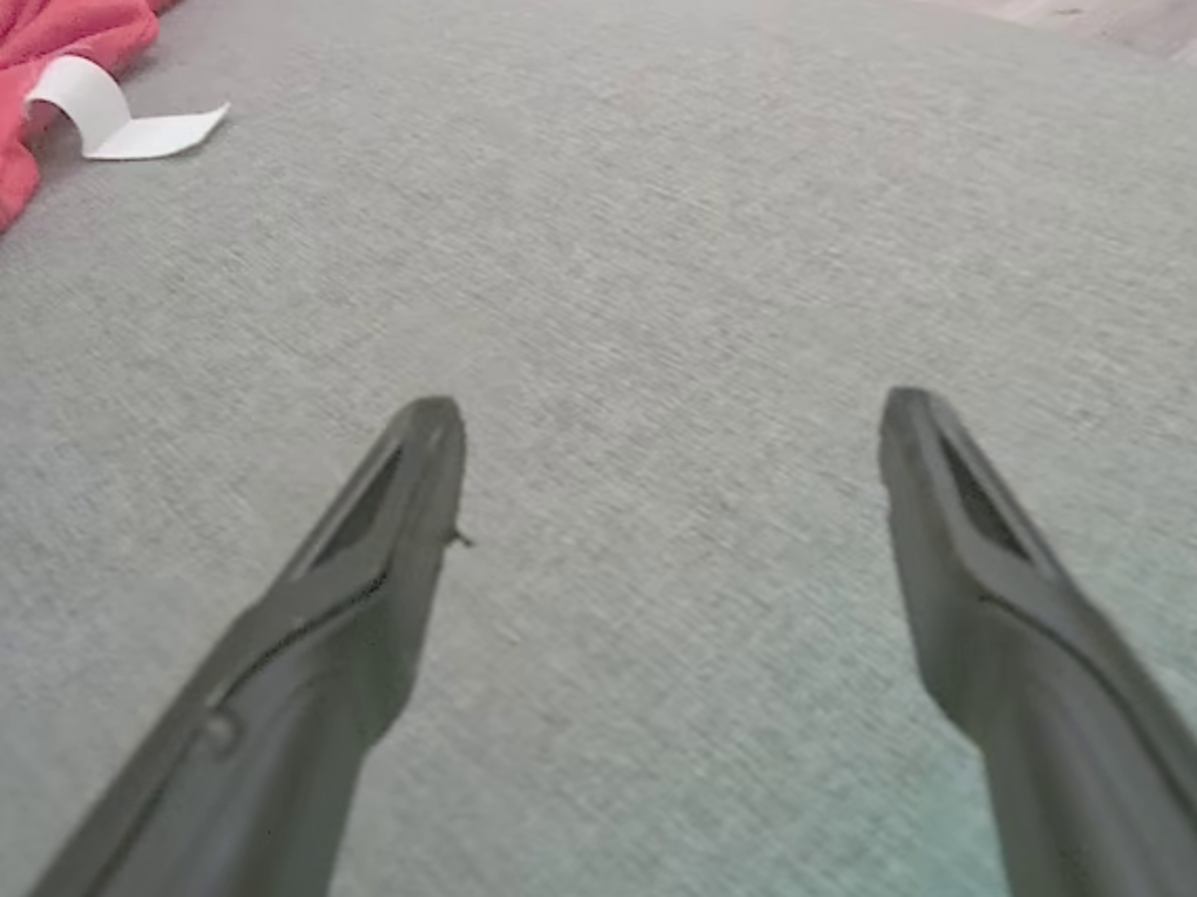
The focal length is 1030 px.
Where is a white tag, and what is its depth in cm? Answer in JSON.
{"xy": [118, 137], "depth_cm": 28.4}
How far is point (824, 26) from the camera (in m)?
0.319
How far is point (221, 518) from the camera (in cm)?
16.7
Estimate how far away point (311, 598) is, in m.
0.081
